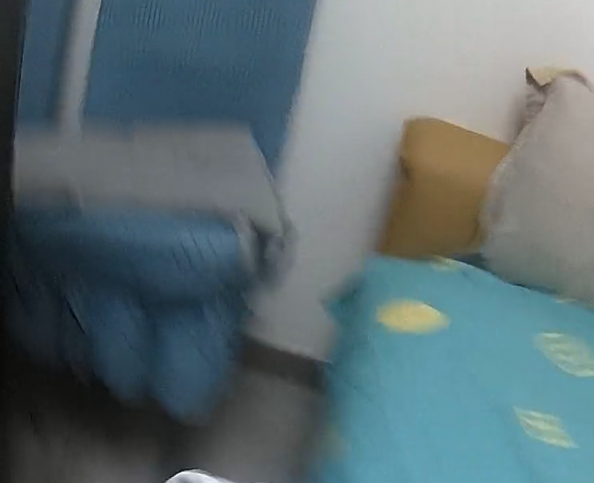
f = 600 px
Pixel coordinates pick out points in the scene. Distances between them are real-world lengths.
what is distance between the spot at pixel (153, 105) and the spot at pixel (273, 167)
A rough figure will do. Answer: approx 22cm
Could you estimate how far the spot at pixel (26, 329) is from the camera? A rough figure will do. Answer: I'd say 67cm.
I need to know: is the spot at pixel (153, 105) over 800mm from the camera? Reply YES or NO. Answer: YES.
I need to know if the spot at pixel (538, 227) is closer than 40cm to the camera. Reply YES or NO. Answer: NO.
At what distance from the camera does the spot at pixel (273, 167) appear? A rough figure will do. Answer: Maybe 99cm.
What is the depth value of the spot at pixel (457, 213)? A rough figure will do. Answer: It's roughly 84cm from the lens.
